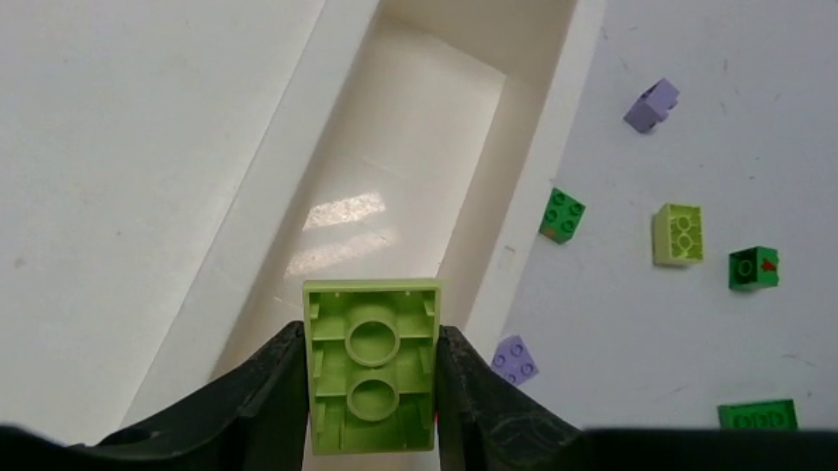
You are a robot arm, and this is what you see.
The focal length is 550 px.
Operator: Would packing the yellow-green lego at pixel (x=678, y=241) away shrink the tally of items left of the gripper in the camera's view?
Robot: No
Operator: If the arm on the image's left takes whichever of the two is further left, which does it take, the green brick at pixel (x=371, y=329) or the yellow-green lego at pixel (x=678, y=241)?
Robot: The green brick
Operator: Trimming a strip off just one side edge, which side, left or right, would you crop to cut out the dark green lego at pixel (x=752, y=266) but keep the green brick at pixel (x=371, y=329)?
Robot: Right
Operator: If y counts upward from the bottom of the image, does min(y of the yellow-green lego at pixel (x=678, y=241), y of the green brick at pixel (x=371, y=329)) equal the y of the yellow-green lego at pixel (x=678, y=241)?
Robot: No
Operator: In a nearest-first ordering of the green brick at pixel (x=371, y=329) and the yellow-green lego at pixel (x=678, y=241) by distance from the camera, would placing the yellow-green lego at pixel (x=678, y=241) second be correct or wrong?
Robot: Correct
Operator: If a photographer sorted just the dark green lego at pixel (x=752, y=266) and the green brick at pixel (x=371, y=329) into near and far layers, would the green brick at pixel (x=371, y=329) go in the background or the foreground?
Robot: The foreground
